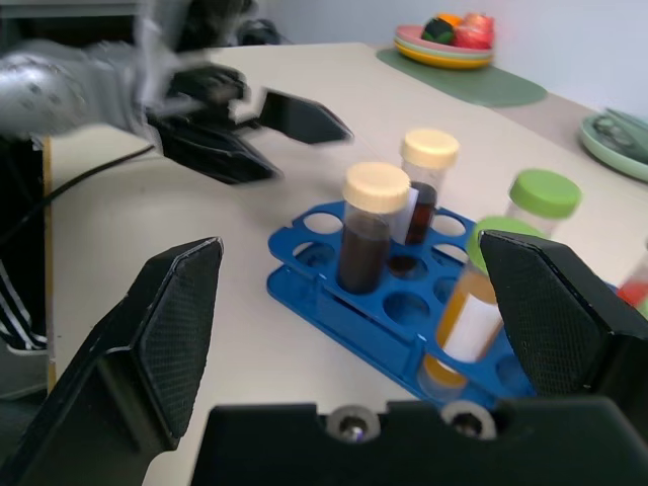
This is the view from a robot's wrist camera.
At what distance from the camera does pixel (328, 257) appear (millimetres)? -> Approx. 253 mm.
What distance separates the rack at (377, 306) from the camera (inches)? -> Approx. 8.6 in.
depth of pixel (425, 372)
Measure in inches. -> Approx. 8.6 in.
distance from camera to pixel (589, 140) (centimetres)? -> Approx. 50.7 cm.
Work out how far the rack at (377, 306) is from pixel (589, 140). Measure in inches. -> Approx. 18.0 in.
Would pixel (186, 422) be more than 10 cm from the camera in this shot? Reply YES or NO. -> NO.
